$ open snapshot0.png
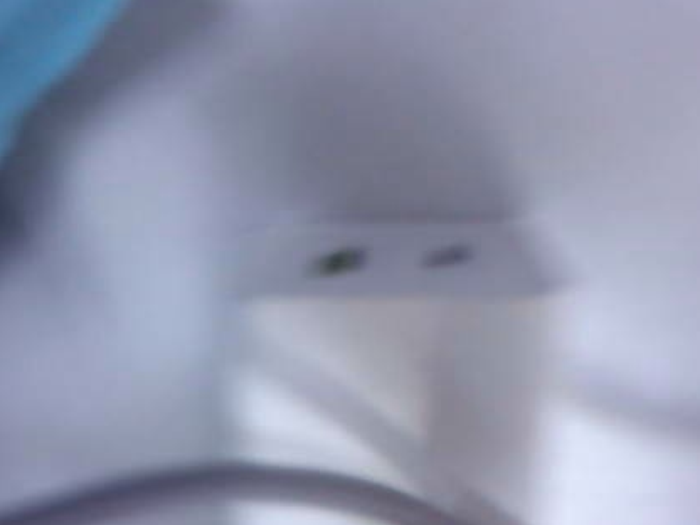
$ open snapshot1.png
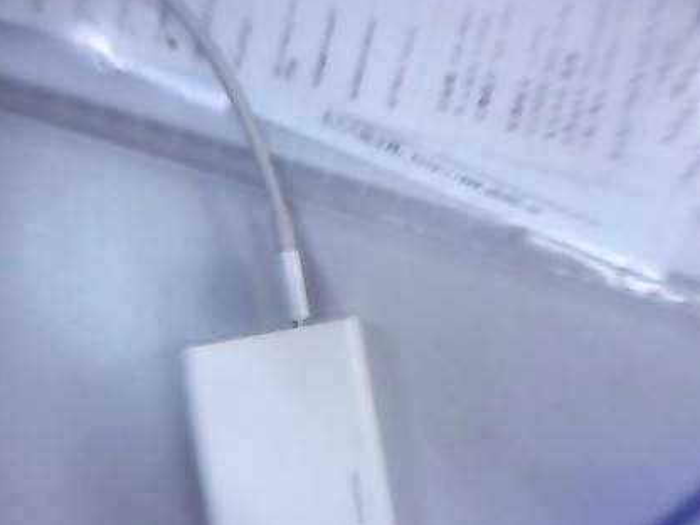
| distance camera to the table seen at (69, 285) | 8.0 in |
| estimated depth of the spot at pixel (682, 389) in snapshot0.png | 5.3 in |
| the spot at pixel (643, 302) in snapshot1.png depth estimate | 8.6 in |
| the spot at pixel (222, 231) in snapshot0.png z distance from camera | 5.1 in |
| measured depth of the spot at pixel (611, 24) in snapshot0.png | 4.5 in |
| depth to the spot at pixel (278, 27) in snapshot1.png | 7.8 in |
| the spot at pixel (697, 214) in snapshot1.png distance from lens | 8.4 in |
